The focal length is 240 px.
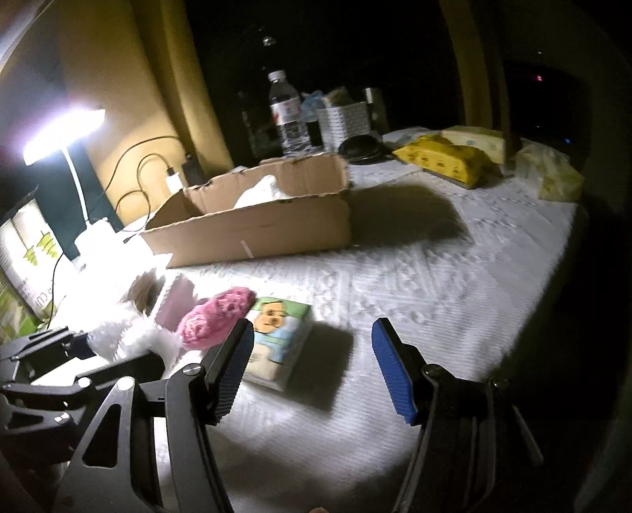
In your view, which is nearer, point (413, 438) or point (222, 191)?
point (413, 438)

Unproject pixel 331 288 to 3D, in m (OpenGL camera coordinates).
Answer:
(0.016, -0.027, -0.214)

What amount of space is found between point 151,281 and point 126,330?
104 mm

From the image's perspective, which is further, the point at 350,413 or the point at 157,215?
the point at 157,215

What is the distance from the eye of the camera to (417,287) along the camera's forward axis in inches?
7.57

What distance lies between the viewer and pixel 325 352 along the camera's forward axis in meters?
0.164

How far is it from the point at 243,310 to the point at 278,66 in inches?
24.18

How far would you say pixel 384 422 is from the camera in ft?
0.381

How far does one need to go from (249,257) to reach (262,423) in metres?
0.181

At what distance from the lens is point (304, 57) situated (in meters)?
0.484

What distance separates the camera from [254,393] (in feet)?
0.481

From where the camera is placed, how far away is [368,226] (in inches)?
10.90

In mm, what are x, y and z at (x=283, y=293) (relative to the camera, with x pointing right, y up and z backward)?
(-28, -33, -221)

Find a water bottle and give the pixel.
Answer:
(285, 115)

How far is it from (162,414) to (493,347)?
0.641ft

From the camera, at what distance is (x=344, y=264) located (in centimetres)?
23.6

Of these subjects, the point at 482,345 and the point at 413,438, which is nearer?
the point at 413,438

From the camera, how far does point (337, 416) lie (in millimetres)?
125
